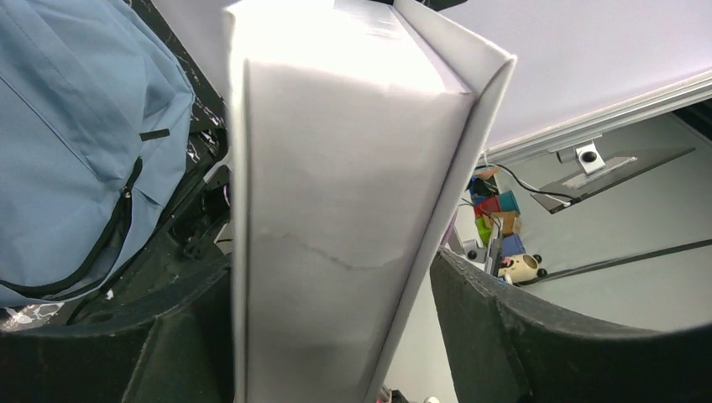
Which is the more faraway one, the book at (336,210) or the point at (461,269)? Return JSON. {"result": "point at (461,269)"}
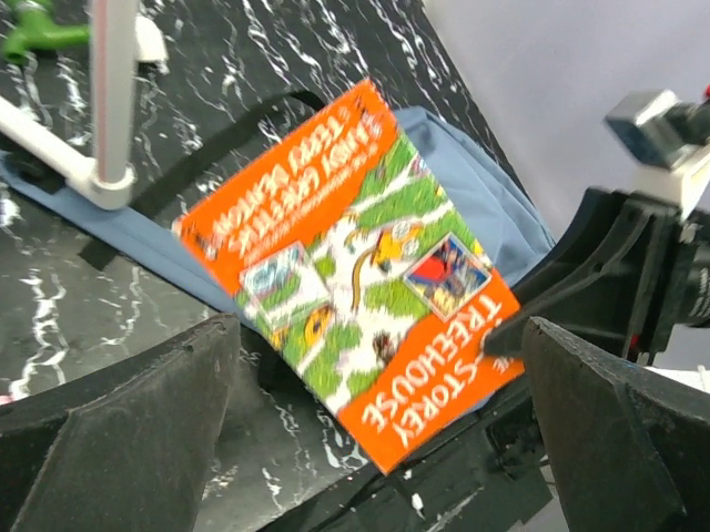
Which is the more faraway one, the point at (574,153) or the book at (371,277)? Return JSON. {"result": "point at (574,153)"}
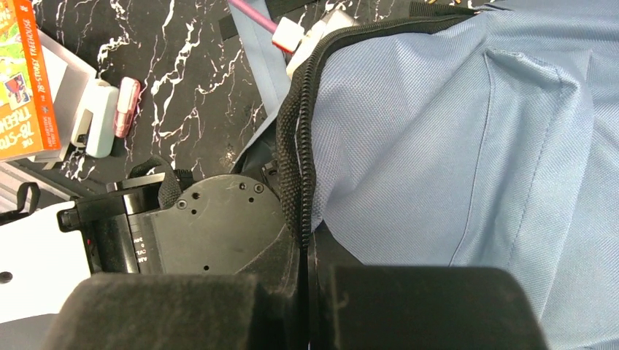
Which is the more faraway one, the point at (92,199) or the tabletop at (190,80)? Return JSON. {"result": "tabletop at (190,80)"}
